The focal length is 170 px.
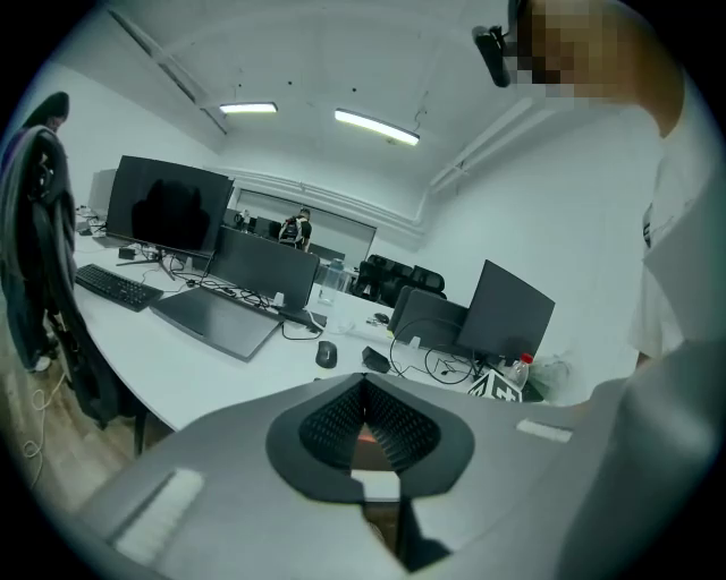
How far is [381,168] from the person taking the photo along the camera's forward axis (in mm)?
3043

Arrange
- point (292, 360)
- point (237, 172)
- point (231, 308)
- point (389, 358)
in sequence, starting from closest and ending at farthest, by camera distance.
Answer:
point (292, 360)
point (231, 308)
point (389, 358)
point (237, 172)

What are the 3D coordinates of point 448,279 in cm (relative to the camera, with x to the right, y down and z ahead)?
(118.9, -13.4, 218.5)

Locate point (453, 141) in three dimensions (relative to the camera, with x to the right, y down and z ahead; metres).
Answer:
(1.430, -2.317, 1.977)

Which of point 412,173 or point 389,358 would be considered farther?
point 412,173

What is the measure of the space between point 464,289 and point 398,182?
101.12 inches

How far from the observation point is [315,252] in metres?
3.491

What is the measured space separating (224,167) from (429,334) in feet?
15.666

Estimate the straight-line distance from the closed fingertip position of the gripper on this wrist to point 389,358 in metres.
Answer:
0.519

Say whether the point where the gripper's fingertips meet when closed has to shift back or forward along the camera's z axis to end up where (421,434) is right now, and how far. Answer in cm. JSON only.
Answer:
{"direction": "back", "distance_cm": 4.8}

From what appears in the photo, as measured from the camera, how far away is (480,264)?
1652mm

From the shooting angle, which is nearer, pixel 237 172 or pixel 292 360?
pixel 292 360

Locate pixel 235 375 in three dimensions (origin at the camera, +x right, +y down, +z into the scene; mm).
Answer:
(-261, 180, 284)

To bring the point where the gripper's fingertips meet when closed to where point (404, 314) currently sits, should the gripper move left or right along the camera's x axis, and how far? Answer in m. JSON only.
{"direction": "right", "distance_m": 0.170}

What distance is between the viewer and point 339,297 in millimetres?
1136

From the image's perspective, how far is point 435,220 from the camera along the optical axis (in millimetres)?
3167

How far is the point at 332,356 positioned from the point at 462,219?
2681mm

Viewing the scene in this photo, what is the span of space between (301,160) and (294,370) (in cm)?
408.3

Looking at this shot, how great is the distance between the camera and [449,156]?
2352mm

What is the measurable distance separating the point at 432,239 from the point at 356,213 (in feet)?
5.104

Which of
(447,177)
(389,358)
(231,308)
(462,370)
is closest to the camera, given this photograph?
(231,308)

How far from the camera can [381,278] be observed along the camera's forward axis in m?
2.747

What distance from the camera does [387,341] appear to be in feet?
2.305

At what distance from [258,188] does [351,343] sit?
4323 mm

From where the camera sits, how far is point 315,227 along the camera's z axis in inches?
139.05

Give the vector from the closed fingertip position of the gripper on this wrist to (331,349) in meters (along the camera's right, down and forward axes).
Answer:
(-0.092, 0.119, 0.356)

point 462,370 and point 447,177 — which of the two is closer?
point 462,370
